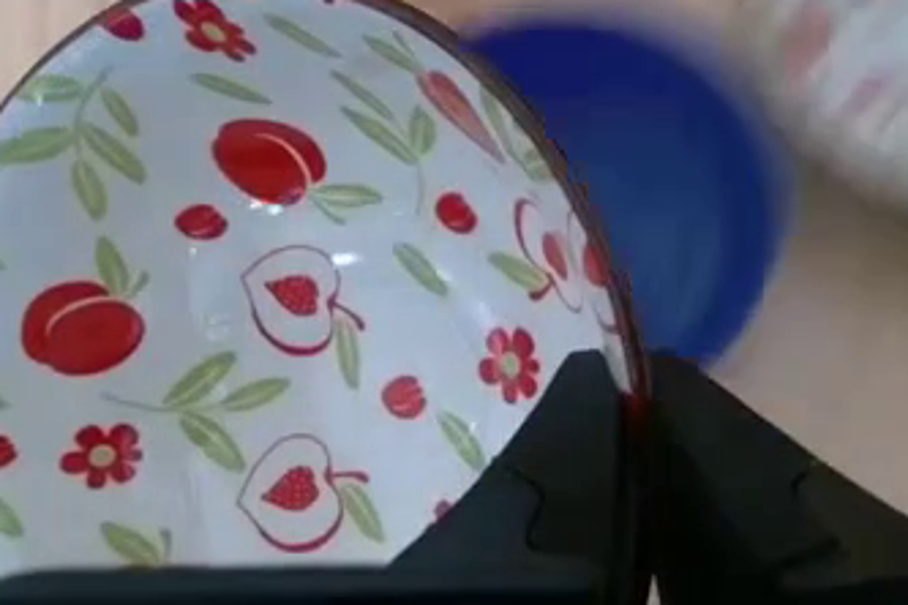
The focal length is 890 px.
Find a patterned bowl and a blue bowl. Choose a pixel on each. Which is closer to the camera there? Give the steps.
Patterned bowl: at (263, 290), depth: about 14.7 cm
Blue bowl: at (674, 156), depth: about 27.5 cm
Compare the depths: 14.7 < 27.5
Closer to the camera: patterned bowl
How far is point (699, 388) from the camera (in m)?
0.094
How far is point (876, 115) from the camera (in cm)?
26.0
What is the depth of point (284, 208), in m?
0.143
